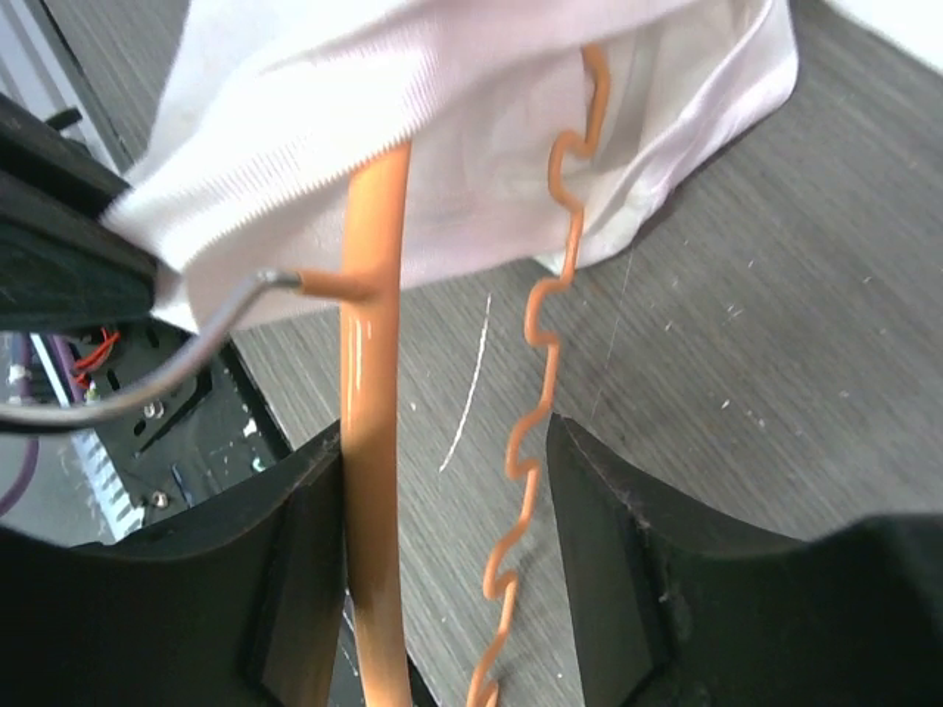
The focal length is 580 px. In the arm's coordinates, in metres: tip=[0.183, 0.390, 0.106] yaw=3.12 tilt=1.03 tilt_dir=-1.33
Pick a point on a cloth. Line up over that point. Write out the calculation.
Cloth: at (286, 92)
Going straight down, the gripper lands at: (455, 429)
Error right in the image ≈ -0.002 m
Error up in the image ≈ 0.058 m
Image right, in the arm's axes = (cos(yaw), sin(yaw)) = (cos(3.12), sin(3.12)) = (-1.000, 0.022)
Image up, in the arm's axes = (-sin(yaw), cos(yaw)) = (-0.022, -1.000)
Move = error right * image right + error up * image up = -0.002 * (-1.000, 0.022) + 0.058 * (-0.022, -1.000) = (0.001, -0.058) m
Goal = tip + move = (0.183, 0.390) + (0.001, -0.058) = (0.184, 0.332) m
Distance to move = sqrt(0.001^2 + (-0.058)^2) = 0.058 m
Lined up before the move (within 0.02 m)? 0.058 >= 0.02, so no
